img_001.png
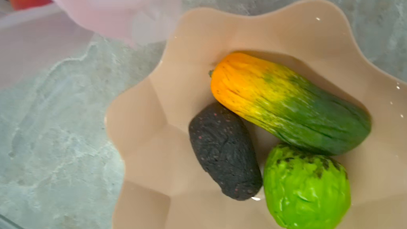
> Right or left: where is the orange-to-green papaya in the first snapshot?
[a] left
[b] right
[b] right
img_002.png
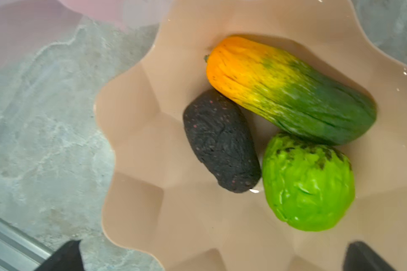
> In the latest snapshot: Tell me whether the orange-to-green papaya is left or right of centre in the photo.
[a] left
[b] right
[b] right
